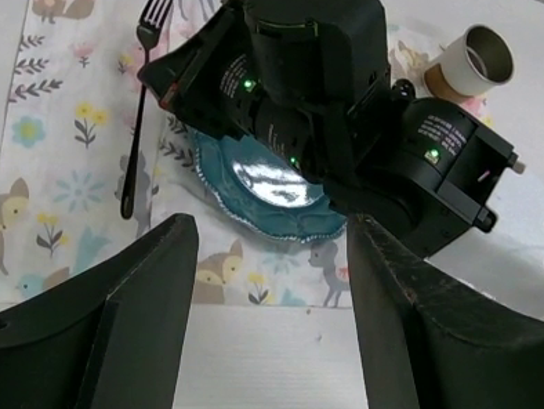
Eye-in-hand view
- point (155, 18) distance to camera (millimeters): 509
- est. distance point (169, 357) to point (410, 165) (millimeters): 193
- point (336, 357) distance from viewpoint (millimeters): 522
